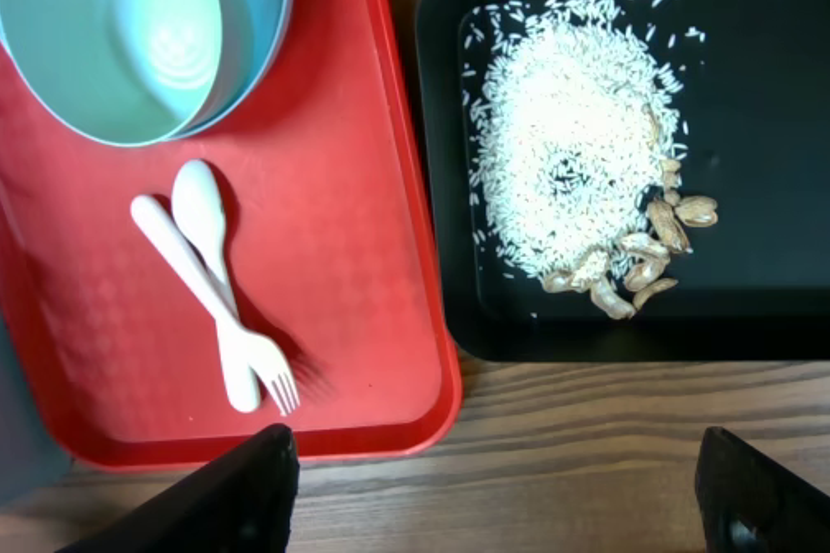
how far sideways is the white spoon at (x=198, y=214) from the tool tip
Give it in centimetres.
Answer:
Just about 17.6 centimetres to the left.
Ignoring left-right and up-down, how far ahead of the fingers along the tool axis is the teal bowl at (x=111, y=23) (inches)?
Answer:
I'd say 9.8 inches.
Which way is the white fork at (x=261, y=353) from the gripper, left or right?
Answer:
I'd say left.
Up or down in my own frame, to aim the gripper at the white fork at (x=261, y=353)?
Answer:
Shift down.
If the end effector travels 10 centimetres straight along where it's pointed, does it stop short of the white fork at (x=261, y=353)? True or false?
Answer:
true
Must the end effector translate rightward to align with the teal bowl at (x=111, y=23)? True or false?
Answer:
false
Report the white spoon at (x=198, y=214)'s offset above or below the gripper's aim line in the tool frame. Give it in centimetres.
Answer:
The gripper should go 3.6 centimetres down.
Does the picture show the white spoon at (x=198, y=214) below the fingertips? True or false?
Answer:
False.
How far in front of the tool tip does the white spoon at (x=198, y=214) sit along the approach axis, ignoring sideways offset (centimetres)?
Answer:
22.0 centimetres in the pointing direction.
